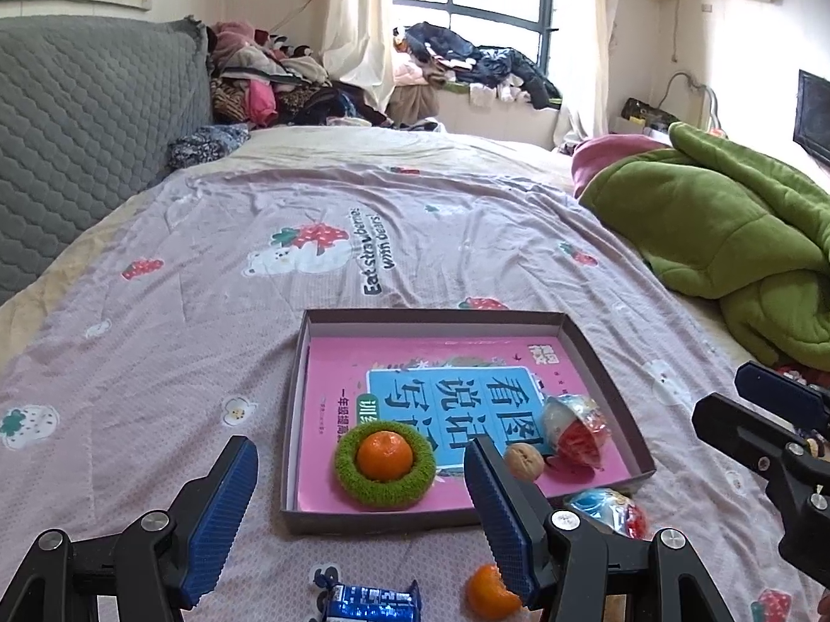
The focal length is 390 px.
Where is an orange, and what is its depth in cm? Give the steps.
Pixel: (384, 455)
Endpoints: (356, 464), (411, 448)
Size in the image = √((411 - 356)² + (464 - 448)²) = 57 px
Real size ≈ 4.1 cm
Distance from the camera = focal length × real size / size in the image = 390 × 4.1 / 57 = 28.1 cm
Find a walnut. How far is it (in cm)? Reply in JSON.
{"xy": [524, 462], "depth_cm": 26.4}
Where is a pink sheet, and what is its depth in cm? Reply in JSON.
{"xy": [150, 351], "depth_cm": 37.6}
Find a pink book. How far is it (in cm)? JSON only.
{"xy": [340, 376], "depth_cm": 36.7}
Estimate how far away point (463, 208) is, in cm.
69.6
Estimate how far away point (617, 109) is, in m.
2.167
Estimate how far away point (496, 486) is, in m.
0.091
